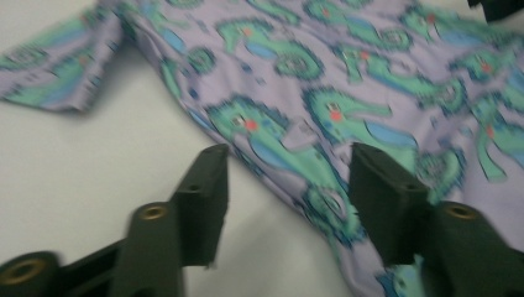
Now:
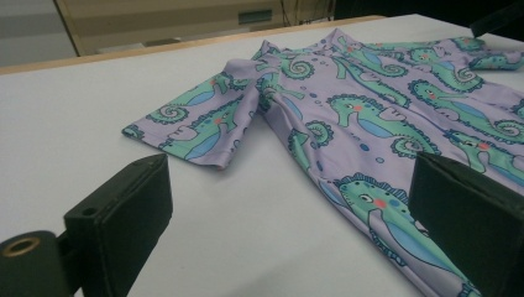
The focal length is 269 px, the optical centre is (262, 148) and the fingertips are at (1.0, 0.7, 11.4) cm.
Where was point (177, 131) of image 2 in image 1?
[30, 78]
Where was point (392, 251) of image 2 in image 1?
[253, 165]
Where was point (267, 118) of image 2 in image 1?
[141, 49]
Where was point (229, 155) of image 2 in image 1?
[86, 94]
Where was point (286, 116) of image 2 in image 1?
[153, 44]
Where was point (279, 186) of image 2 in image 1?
[148, 119]
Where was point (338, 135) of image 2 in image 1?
[220, 60]
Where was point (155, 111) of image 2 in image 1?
[1, 58]
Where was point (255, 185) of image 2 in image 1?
[121, 122]
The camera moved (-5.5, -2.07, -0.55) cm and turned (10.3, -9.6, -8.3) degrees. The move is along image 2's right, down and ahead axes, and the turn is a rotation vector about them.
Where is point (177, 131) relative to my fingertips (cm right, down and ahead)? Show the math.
Same point in image 1: (30, 78)
Lens distortion: small
Corrected for the turn = (30, 78) rotated by (-10.3, 9.6, 8.3) degrees = (113, 108)
Shift in x = 113 − 177 = -64 px
Pixels from centre = 113 − 262 = -149 px
Depth = (focal length × move right − pixels from centre × move ahead) / shift = (269 × (-5.5) − (-149) × (-0.55)) / (-64) = (-1479.5 − 81.95) / (-64) = -1561.45 / (-64) = 24.4 cm
Right of the camera = (x − centre x) × depth / focal length = (177 − 262) × 24.4 / 269 = -7.7 cm
Down from the camera = (y − centre y) × depth / focal length = (131 − 148) × 24.4 / 269 = -1.5 cm
From the fingertips = (right, down, depth) − fingertips = (-7.7, -1.5, 24.4) − (1.0, 0.7, 11.4) = (-8.7, -2.2, 13.0) cm
Would closing now pinch that exact spot? no
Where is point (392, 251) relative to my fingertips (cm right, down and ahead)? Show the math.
Same point in image 1: (253, 165)
Lens distortion: small
Corrected for the turn = (253, 165) rotated by (-10.3, 9.6, 8.3) degrees = (293, 217)
Shift in x = 293 − 392 = -99 px
Pixels from centre = 293 − 262 = 31 px
Depth = (focal length × move right − pixels from centre × move ahead) / shift = (269 × (-5.5) − 31 × (-0.55)) / (-99) = (-1479.5 − (-17.05)) / (-99) = -1462.45 / (-99) = 14.8 cm
Right of the camera = (x − centre x) × depth / focal length = (392 − 262) × 14.8 / 269 = 7.2 cm
Down from the camera = (y − centre y) × depth / focal length = (251 − 148) × 14.8 / 269 = 5.7 cm
From the fingertips = (right, down, depth) − fingertips = (7.2, 5.7, 14.8) − (1.0, 0.7, 11.4) = (6.2, 5.0, 3.4) cm
Would closing now pinch that exact spot? no
